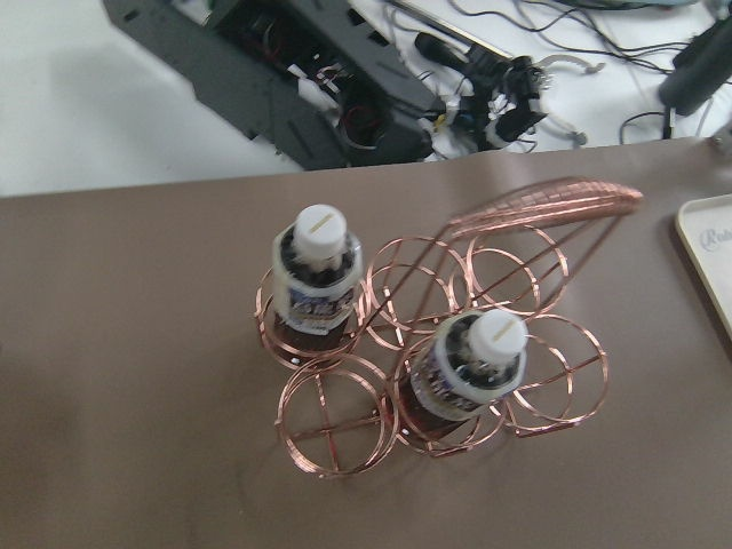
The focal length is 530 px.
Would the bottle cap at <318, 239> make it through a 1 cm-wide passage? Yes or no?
no

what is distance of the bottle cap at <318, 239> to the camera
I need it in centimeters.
36.1

